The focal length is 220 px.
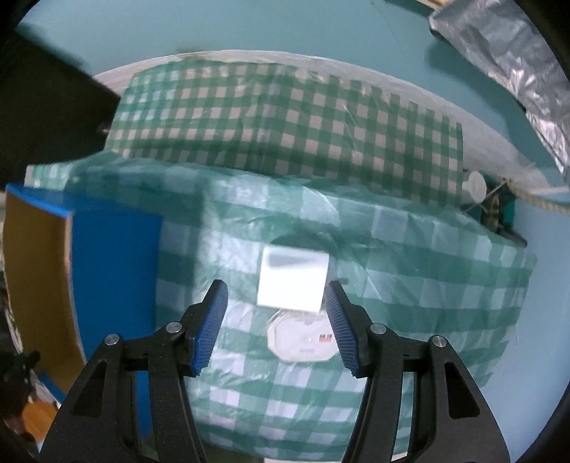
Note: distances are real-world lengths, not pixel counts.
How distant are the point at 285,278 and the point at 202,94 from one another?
624mm

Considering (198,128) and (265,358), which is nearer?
(265,358)

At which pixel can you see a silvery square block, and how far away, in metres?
(292, 281), 0.166 metres

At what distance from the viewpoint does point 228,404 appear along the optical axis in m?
0.205

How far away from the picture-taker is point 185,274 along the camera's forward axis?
7.91 inches

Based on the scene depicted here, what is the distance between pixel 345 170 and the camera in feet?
1.715

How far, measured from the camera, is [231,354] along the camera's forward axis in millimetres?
201

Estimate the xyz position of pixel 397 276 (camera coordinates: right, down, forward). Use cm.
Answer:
(11.6, 4.4, 18.4)

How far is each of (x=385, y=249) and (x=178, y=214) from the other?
7.83 inches

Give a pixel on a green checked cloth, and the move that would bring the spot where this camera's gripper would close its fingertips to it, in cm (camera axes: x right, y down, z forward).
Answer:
[410, 285], offset (13.1, 1.8, 5.4)

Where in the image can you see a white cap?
[476, 185]

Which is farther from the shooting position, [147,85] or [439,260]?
[147,85]

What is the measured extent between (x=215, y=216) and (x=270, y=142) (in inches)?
14.94

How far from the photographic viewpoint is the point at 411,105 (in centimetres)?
47.2

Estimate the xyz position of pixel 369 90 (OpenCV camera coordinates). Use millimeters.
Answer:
(259, -389, 482)

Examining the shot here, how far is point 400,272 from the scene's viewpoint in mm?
184

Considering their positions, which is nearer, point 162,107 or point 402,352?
point 402,352

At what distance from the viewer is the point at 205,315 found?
0.289 feet

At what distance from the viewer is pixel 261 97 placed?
19.84 inches

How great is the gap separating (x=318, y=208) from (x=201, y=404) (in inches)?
11.08
